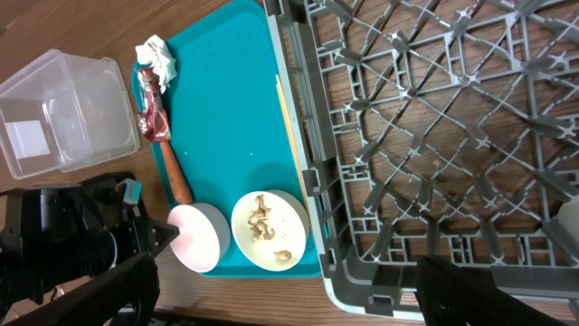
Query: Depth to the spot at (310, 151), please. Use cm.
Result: Its depth is about 33.4 centimeters.
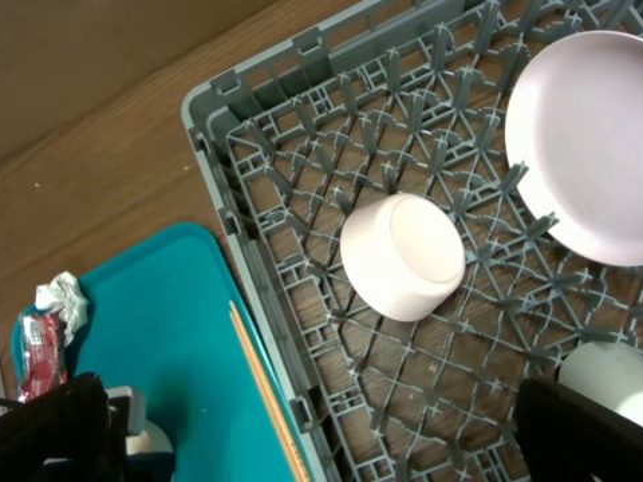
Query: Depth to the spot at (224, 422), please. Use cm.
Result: Its depth is about 48.5 centimeters.
